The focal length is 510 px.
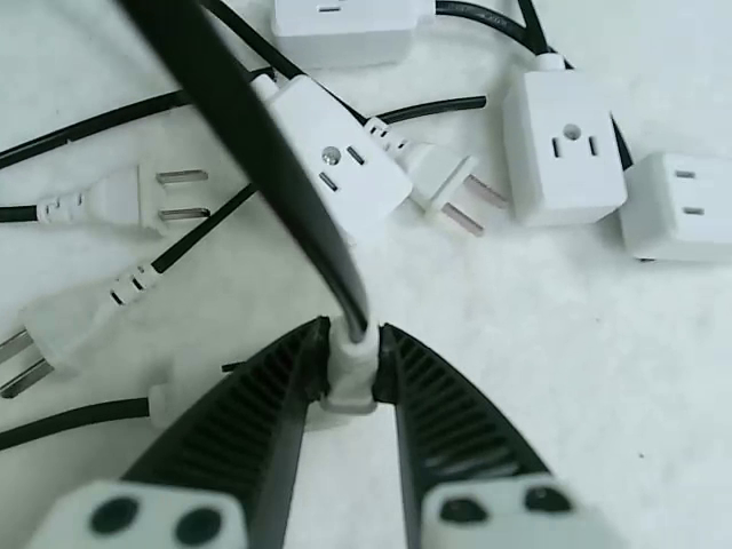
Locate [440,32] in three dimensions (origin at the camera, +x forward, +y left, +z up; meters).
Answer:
(0.205, -0.026, 0.096)

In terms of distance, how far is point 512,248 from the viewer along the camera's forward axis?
0.590 feet

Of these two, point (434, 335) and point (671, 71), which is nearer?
point (434, 335)

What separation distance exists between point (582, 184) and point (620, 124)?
0.047 m

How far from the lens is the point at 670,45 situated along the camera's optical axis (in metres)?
0.209

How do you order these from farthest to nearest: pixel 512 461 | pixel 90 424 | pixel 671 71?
pixel 671 71, pixel 90 424, pixel 512 461

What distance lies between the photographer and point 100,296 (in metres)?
0.166

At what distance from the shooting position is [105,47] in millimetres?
196

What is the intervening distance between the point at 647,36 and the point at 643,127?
4.4 centimetres

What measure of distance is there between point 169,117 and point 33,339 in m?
0.088

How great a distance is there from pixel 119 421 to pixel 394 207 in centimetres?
10.7

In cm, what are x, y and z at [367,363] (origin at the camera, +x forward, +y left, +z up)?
(12.5, 0.2, -2.1)

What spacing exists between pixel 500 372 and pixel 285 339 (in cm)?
7.6

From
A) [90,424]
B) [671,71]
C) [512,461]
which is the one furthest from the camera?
[671,71]

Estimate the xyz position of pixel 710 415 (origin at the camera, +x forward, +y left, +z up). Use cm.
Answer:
(16.7, -10.8, -4.6)

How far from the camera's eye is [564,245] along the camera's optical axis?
0.594ft

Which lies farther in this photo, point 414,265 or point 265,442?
point 414,265

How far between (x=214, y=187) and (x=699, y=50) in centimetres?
19.9

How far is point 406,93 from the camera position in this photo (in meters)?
0.196

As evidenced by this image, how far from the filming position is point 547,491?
79mm

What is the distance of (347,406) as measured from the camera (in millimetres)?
135

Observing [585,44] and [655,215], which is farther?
[585,44]

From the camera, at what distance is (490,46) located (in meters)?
0.204
